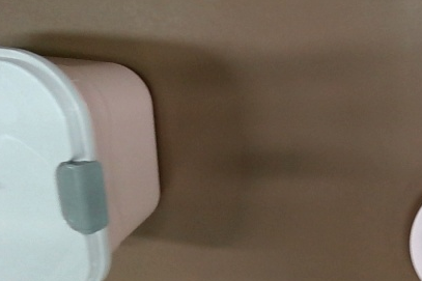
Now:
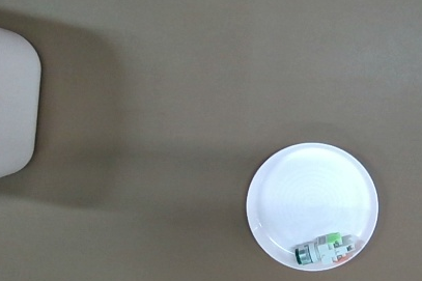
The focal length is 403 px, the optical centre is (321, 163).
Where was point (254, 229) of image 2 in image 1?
[418, 268]
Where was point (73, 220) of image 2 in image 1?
[210, 259]
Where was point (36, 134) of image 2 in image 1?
[159, 172]
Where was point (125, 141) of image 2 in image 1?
[255, 173]
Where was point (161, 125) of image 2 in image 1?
[294, 153]
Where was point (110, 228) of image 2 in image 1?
[250, 267]
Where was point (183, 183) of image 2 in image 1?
[327, 217]
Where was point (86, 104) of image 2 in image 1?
[206, 134]
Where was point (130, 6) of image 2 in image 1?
[239, 8]
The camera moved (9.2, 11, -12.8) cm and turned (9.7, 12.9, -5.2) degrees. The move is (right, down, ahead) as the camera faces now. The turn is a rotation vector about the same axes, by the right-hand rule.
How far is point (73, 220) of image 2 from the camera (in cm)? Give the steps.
Match in image 1: (210, 259)
Lens distortion: small
With the camera's turn undone = (210, 259) rotated by (-9.7, -12.9, 5.2) degrees = (80, 332)
Shift in y = 332 - 220 = 112 px
Pixels from centre = 332 - 163 = 169 px
Depth = (focal length × move down - pixels from centre × move ahead) / shift = (403 × 11 - 169 × (-12.8)) / 112 = (4433 - (-2163.2)) / 112 = 6596.2 / 112 = 58.9 cm
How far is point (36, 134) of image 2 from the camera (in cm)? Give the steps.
Match in image 1: (159, 172)
Lens distortion: small
With the camera's turn undone = (159, 172) rotated by (-9.7, -12.9, 5.2) degrees = (33, 226)
Shift in y = 226 - 134 = 92 px
Pixels from centre = 226 - 163 = 63 px
Depth = (focal length × move down - pixels from centre × move ahead) / shift = (403 × 11 - 63 × (-12.8)) / 92 = (4433 - (-806.4)) / 92 = 5239.4 / 92 = 56.9 cm
